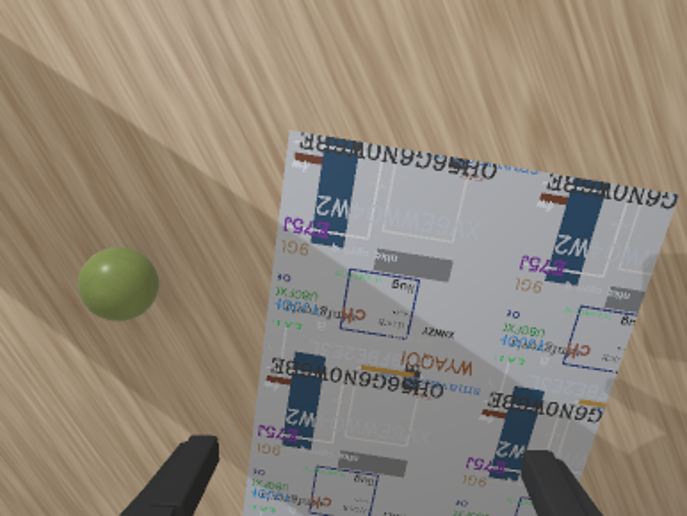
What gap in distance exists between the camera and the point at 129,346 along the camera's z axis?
304 mm

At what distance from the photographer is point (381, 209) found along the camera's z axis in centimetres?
27.7

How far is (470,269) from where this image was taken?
28.4cm

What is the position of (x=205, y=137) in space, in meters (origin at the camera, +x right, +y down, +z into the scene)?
(-0.073, -0.063, 0.271)

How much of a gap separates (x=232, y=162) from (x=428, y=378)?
16.8 cm

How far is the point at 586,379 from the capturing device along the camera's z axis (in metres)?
0.30

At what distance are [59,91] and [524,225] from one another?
25.6cm

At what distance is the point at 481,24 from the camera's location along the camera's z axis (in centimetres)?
25.3

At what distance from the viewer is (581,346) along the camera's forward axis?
294mm

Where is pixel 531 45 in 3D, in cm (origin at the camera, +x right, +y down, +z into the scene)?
(9.3, -10.5, 25.4)

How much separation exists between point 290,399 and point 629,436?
21.0 cm

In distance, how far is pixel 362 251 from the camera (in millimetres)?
284

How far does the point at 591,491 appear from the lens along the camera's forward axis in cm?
31.9

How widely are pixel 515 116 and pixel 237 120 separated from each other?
0.14 m
